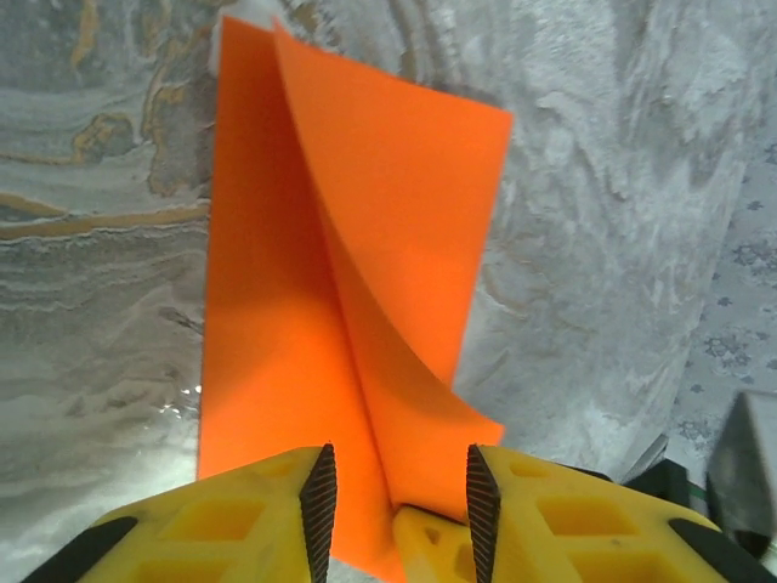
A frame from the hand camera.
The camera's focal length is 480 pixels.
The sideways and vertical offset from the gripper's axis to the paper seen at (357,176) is one centimetre to the left and five centimetres up.
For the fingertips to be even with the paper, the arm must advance five centimetres.
